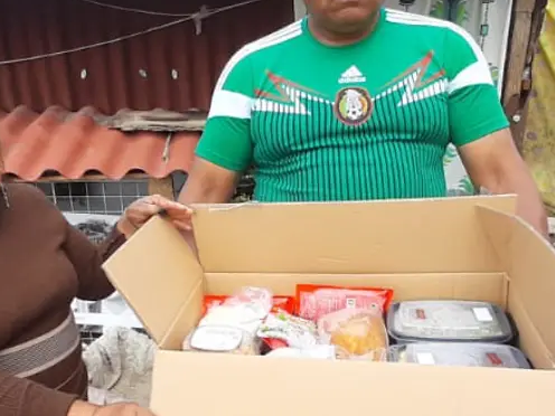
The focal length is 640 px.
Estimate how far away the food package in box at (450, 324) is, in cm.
146.1
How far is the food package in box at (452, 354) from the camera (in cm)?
133.5
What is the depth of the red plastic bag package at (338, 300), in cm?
159.0
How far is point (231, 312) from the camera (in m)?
1.557
